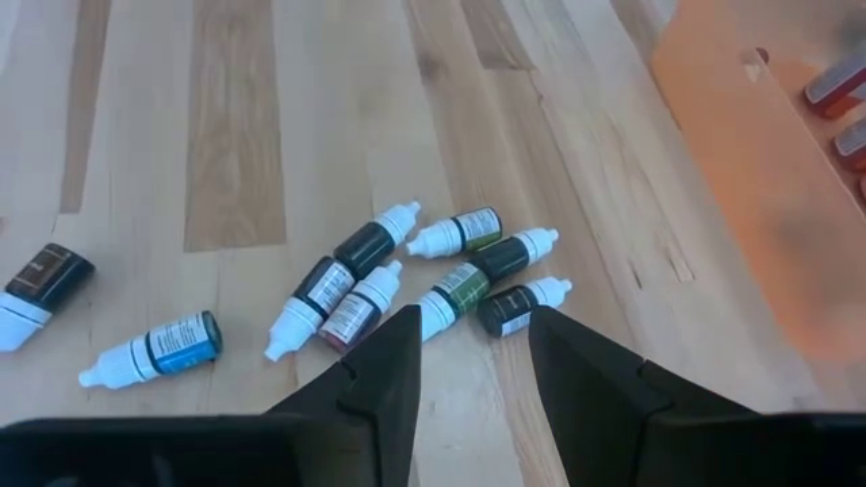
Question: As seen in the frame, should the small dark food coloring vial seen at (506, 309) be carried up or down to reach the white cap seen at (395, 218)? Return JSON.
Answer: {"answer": "up"}

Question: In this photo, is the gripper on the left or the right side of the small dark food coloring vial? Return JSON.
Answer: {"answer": "left"}

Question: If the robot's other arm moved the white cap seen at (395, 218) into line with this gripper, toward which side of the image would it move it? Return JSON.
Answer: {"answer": "right"}

